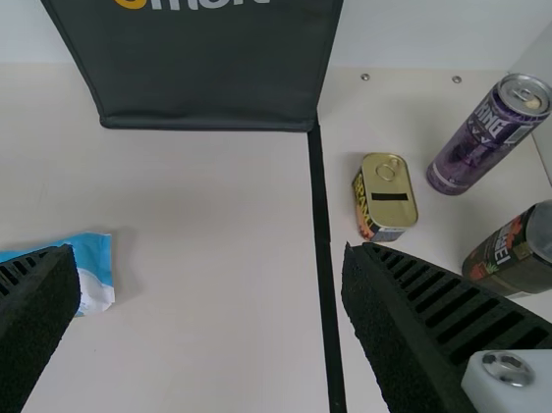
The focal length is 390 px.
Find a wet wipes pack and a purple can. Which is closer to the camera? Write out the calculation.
Wet wipes pack: pixel (92, 247), depth ≈ 42.7 cm
Purple can: pixel (516, 105), depth ≈ 37.2 cm
Comparison: 37.2 < 42.7
Answer: purple can
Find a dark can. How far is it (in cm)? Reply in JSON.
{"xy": [511, 264], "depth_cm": 37.1}
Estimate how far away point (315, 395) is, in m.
0.40
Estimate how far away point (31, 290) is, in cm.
9.0
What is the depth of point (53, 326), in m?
0.10
